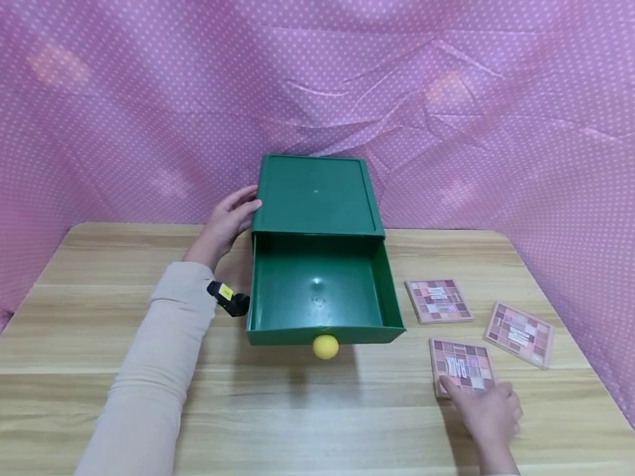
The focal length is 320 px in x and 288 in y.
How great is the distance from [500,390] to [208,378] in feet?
1.42

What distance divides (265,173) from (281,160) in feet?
0.25

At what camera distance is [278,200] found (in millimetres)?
474

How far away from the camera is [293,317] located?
42.5 cm

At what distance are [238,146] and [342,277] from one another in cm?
33.1

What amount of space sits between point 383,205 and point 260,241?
338 millimetres

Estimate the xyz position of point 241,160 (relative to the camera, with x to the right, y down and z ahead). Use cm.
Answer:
(-14.6, -16.5, 60.4)

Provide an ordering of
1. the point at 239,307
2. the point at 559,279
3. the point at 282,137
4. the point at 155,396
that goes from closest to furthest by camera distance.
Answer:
1. the point at 155,396
2. the point at 239,307
3. the point at 282,137
4. the point at 559,279

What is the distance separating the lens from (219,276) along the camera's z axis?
608 millimetres

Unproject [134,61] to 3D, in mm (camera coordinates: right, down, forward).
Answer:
(-256, -274, 435)

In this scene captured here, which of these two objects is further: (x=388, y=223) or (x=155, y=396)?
(x=388, y=223)

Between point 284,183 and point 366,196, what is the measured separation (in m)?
0.13

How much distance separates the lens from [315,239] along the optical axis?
1.657 ft

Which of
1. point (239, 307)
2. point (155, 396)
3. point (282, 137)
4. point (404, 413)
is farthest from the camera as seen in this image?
point (282, 137)

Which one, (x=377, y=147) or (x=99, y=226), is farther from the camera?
(x=99, y=226)

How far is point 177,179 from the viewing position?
2.043 ft

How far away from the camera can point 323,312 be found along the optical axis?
17.11 inches

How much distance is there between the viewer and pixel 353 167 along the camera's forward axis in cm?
57.5

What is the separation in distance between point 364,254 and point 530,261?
18.40 inches

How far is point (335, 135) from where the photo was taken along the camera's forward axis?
557 millimetres

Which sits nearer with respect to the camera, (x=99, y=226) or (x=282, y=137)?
(x=282, y=137)

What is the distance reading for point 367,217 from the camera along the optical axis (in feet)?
1.53

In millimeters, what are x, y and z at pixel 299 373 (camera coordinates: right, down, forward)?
(-30, 245, 515)
